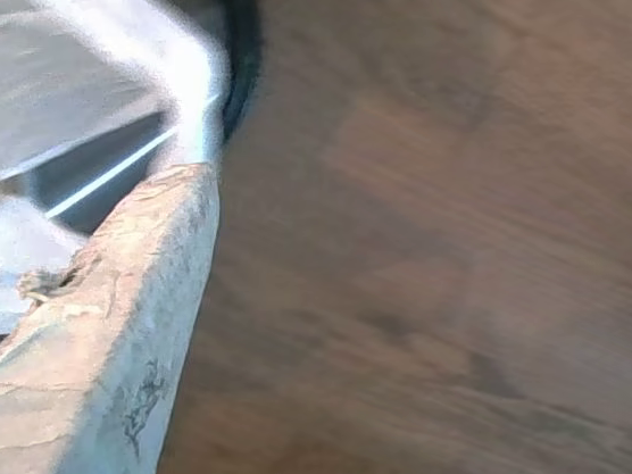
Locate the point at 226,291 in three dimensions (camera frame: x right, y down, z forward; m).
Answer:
(-0.067, 0.042, 0.588)

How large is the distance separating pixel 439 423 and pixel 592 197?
0.237 metres

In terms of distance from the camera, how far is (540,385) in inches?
24.39

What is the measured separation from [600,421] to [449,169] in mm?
278

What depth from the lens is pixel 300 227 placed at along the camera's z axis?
1.869 ft

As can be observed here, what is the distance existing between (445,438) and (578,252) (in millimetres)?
203

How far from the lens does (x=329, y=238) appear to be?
0.573 m

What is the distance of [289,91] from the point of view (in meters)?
0.533

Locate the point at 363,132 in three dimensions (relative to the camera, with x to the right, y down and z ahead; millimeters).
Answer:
(36, -77, 543)

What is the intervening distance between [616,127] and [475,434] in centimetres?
29.2

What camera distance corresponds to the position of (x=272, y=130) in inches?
21.33

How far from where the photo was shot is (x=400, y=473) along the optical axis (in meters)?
0.654

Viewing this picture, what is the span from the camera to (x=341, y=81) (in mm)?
530

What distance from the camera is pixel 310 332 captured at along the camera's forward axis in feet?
1.979

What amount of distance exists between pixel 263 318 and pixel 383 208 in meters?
0.132

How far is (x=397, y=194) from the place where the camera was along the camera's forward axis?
56.0 centimetres

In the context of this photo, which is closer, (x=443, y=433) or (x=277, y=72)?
(x=277, y=72)

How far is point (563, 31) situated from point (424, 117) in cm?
11.9

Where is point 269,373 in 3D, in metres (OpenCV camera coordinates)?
(-0.035, 0.112, 0.616)
